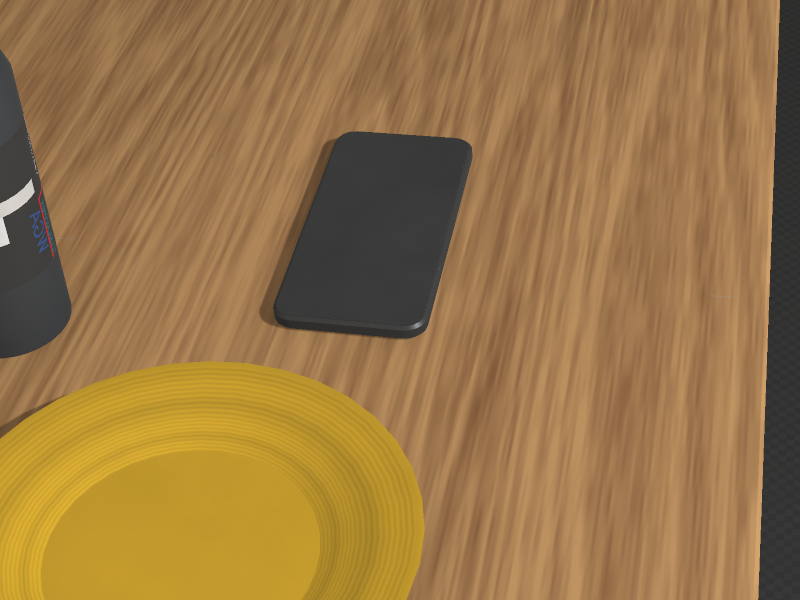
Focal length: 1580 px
What's the distance between the phone @ (376,236) and point (186,59)? -> ~222 mm
what is distance between point (92,467) and point (218,537) -> ~71 mm
If I'm looking through this camera, how far away is point (92,467)? -> ~689 mm
